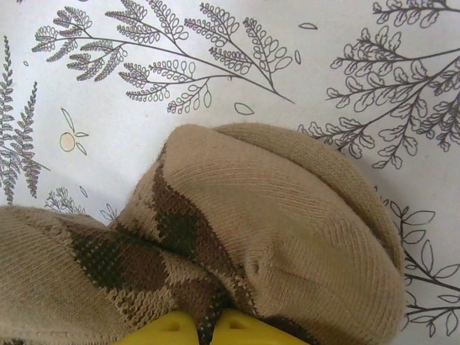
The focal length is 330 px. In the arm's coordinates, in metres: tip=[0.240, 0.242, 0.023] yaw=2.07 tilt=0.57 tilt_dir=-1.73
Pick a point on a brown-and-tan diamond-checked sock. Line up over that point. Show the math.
Brown-and-tan diamond-checked sock: pixel (252, 219)
Spot straight below the gripper: (227, 304)
Gap right in the picture ~ 0.014 m
Gap up in the picture ~ 0.032 m
Picture right, in the arm's axes = (cos(yaw), sin(yaw)) = (cos(2.07), sin(2.07)) = (-0.479, 0.878)
Picture up, in the arm's axes = (-sin(yaw), cos(yaw)) = (-0.878, -0.479)
Move = gap right * picture right + gap up * picture up = 0.014 * (-0.479, 0.878) + 0.032 * (-0.878, -0.479) = (-0.035, -0.003) m
Target = tip + move = (0.240, 0.242) + (-0.035, -0.003) = (0.205, 0.239) m
Distance to move = sqrt((-0.035)**2 + (-0.003)**2) = 0.035 m
Already lined up (within 0.02 m)? 0.035 >= 0.02, so no
